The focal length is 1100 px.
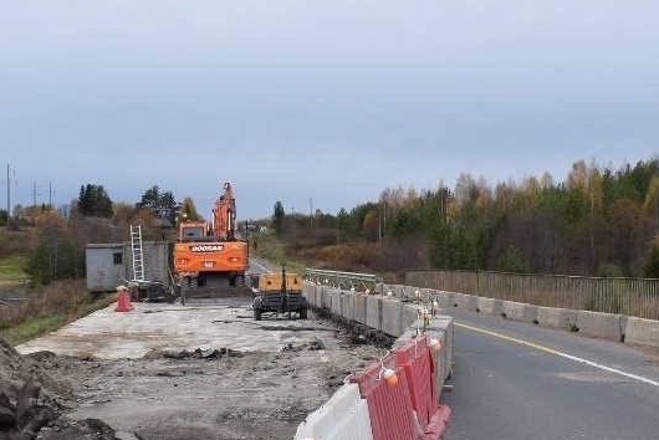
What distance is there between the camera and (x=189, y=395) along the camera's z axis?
1627 cm

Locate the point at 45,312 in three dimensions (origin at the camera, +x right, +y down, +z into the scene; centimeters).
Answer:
(-1164, 380, 4515)

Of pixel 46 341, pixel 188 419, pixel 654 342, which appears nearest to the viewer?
pixel 188 419

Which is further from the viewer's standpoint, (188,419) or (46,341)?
(46,341)

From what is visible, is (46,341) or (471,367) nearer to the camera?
(471,367)

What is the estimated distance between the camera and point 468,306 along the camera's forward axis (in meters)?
45.2

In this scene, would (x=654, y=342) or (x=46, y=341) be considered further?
(x=46, y=341)

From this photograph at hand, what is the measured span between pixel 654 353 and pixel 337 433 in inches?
682

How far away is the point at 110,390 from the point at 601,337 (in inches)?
589

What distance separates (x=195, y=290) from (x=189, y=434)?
120 feet

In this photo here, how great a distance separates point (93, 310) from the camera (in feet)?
151

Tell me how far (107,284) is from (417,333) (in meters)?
44.2

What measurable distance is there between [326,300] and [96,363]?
1607 cm

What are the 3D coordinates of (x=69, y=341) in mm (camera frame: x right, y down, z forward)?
(-6823, 3181, 28877)

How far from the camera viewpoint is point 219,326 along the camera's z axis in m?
33.8

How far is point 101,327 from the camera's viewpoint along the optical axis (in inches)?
1350

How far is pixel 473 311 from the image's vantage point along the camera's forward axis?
144 feet

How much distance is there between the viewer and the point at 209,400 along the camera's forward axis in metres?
15.6

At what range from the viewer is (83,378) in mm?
18702

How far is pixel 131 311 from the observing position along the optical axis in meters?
42.6

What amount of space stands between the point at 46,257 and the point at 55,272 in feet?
7.35

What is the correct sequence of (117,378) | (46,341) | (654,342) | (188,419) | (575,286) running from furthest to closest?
(575,286)
(46,341)
(654,342)
(117,378)
(188,419)

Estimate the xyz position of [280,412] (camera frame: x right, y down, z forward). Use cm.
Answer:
(-64, 249, 1430)
